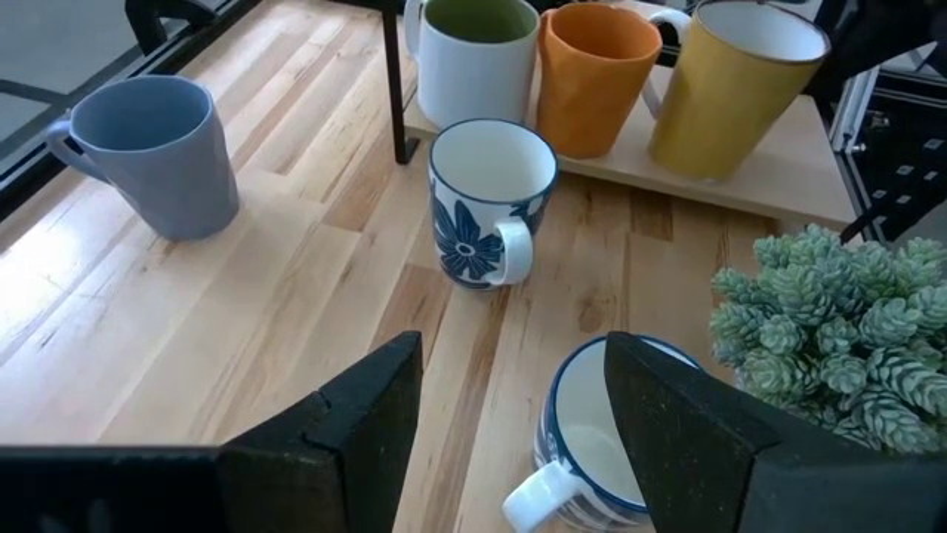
To make the yellow mug at column 731, row 104's bounding box enclose the white mug at column 459, row 46 as well, do you extend it on the right or left side?
Answer:
left
Mirror this picture across its horizontal midline: is the yellow mug at column 731, row 104 now left or right of centre?
Answer:
right
If the blue-grey coffee mug at column 142, row 126 slid into the white mug at column 459, row 46, which way would the white mug at column 459, row 46 get knocked from the camera's view, right or left?
Answer:
right
If you kept only the pixel columns with index below width / 2, would the blue-grey coffee mug at column 142, row 126 still be visible?
Answer:
yes
